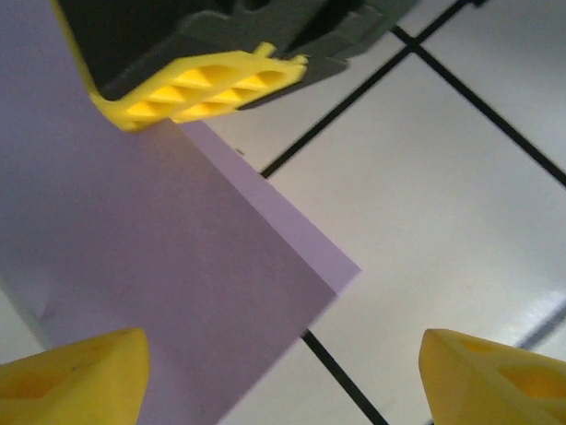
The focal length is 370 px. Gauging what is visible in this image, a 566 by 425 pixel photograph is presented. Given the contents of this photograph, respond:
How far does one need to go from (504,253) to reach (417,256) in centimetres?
2.8

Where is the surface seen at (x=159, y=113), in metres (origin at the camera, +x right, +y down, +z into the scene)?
(-0.033, -0.027, 0.098)

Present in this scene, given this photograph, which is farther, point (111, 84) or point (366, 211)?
point (366, 211)

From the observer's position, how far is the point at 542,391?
0.072 metres

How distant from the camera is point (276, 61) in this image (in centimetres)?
7.8

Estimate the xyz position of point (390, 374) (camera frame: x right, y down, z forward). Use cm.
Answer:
(3.5, 5.4, 12.0)

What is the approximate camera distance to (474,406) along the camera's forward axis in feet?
0.233

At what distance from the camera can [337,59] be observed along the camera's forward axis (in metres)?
0.087

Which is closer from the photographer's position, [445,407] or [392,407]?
[445,407]

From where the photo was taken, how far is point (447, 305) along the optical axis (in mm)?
121

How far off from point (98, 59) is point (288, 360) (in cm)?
10.4

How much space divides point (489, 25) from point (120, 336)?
0.158 metres

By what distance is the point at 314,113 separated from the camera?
0.137 m

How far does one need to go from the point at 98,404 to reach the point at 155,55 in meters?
0.066

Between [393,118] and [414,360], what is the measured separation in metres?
0.084

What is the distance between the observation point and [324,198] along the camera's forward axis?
0.131 m

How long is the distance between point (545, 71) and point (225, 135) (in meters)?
0.117

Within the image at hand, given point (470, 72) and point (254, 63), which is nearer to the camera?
point (254, 63)

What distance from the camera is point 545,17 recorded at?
13.2 centimetres

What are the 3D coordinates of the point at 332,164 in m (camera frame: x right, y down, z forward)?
(0.018, -0.017, 0.133)

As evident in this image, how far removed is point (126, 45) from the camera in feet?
0.222
